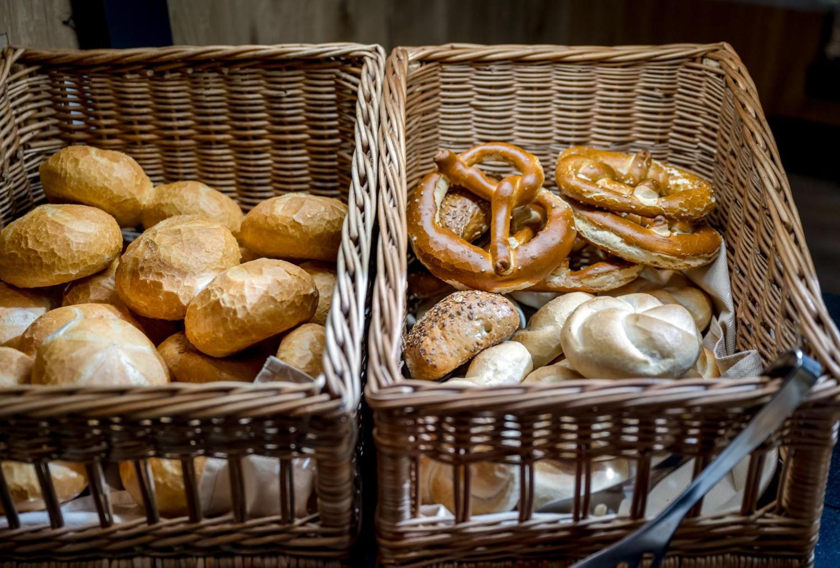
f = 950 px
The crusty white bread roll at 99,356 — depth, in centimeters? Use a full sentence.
Seen from the camera, the crusty white bread roll at 99,356 lies at a depth of 63.1 centimeters.
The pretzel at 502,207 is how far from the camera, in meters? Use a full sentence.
The pretzel at 502,207 has a depth from the camera of 0.801 meters.
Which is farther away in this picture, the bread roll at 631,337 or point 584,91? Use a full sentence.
Of the two, the bread roll at 631,337 and point 584,91, the farther is point 584,91.
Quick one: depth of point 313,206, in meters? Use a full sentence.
Point 313,206 sits 0.786 meters from the camera.
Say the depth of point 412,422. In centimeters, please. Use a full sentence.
The camera sees point 412,422 at a depth of 58.2 centimeters.
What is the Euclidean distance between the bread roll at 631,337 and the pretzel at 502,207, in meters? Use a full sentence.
The real-world distance between the bread roll at 631,337 and the pretzel at 502,207 is approximately 0.187 meters.
